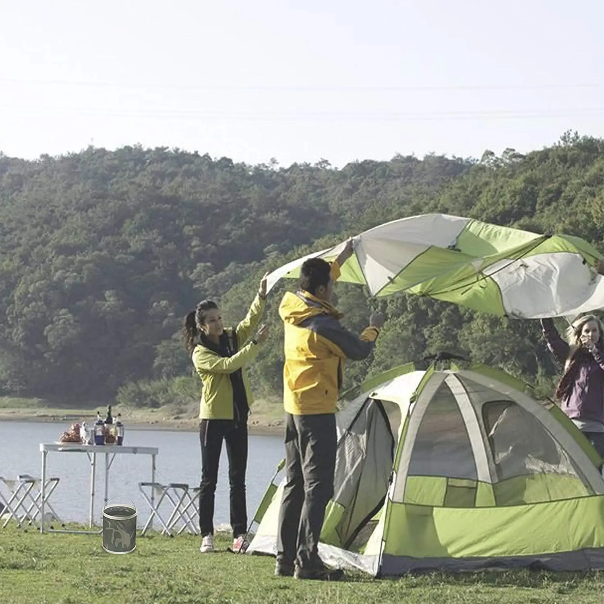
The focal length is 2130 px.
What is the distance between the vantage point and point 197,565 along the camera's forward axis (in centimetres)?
1174

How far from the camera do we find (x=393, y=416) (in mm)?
12967

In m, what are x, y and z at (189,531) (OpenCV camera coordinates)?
(-0.84, 1.71, 15.92)

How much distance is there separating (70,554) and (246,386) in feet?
5.22

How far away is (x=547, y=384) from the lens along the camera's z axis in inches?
2282

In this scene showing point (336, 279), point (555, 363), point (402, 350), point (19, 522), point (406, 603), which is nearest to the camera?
point (406, 603)

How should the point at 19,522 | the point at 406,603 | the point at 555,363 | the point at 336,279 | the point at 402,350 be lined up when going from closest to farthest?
the point at 406,603 < the point at 336,279 < the point at 19,522 < the point at 555,363 < the point at 402,350

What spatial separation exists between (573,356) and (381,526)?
72.1 inches

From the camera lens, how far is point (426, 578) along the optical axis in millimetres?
10812

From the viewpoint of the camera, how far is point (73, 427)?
16.6 metres

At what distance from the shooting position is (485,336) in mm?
62662

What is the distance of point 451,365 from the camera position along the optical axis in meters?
12.7

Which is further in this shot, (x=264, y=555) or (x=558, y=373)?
(x=558, y=373)

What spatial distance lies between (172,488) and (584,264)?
4.31 m

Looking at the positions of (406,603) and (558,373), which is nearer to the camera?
(406,603)

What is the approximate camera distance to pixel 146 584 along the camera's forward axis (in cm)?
1034

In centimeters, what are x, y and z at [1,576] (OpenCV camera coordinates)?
(-153, 139, 1086)

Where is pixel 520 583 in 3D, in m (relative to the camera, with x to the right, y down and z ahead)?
(1.09, 1.41, 10.67)

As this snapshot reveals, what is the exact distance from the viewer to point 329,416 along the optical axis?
10.8 metres

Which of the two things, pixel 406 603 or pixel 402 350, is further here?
pixel 402 350

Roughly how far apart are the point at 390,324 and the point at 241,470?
59.1 metres

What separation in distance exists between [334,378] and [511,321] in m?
50.4

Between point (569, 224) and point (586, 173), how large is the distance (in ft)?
40.9
